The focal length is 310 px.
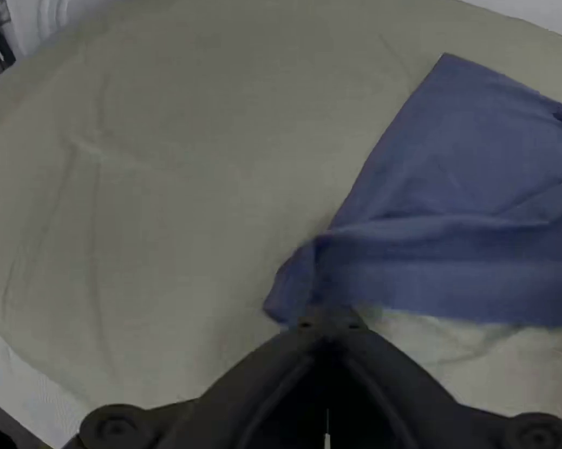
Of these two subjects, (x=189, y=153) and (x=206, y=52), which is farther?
(x=206, y=52)

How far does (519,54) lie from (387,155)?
0.513m

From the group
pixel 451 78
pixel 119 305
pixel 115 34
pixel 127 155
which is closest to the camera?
pixel 119 305

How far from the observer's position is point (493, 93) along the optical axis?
0.962 ft

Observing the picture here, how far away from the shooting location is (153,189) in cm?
25.1

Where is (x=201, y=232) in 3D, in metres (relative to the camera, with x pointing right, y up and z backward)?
(-0.059, -0.007, -0.226)

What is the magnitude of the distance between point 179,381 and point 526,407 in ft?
0.725

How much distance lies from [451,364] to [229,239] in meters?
0.172

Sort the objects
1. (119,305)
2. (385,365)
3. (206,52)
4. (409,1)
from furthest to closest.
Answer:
(409,1) → (206,52) → (119,305) → (385,365)

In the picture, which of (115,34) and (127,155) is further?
(115,34)

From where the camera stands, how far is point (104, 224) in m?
0.234

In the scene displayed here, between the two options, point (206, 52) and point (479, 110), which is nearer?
point (479, 110)

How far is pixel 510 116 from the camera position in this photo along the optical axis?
27.1 cm

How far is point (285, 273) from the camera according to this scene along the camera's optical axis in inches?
8.01

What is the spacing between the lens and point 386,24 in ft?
1.533

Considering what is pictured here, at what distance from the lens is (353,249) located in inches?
8.06

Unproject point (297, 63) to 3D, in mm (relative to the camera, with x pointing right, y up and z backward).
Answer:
(16, 210, -362)

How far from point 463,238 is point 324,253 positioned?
0.102m

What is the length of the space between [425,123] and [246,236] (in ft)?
0.682

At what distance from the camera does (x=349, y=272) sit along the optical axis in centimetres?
19.8

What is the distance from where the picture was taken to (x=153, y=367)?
174 mm

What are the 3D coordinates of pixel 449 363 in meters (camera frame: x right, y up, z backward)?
(0.101, -0.093, -0.164)

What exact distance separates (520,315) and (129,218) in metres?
0.304
